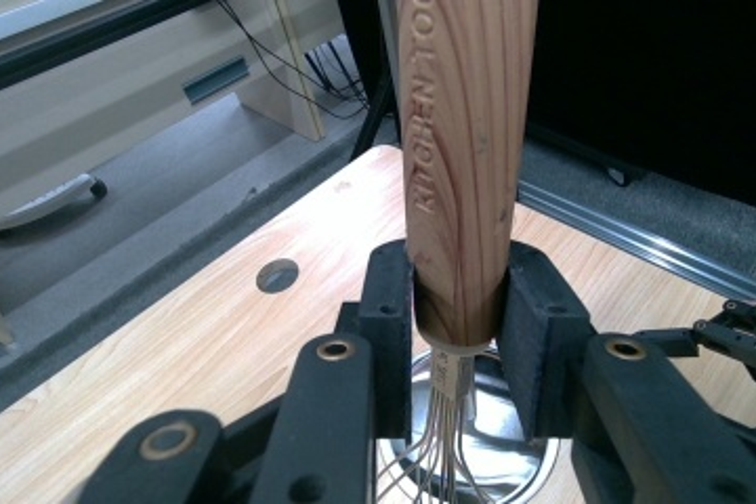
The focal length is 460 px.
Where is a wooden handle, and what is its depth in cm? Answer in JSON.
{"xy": [465, 36], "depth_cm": 6.8}
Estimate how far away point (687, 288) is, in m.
0.428
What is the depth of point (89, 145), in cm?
119.4
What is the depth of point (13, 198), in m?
1.132
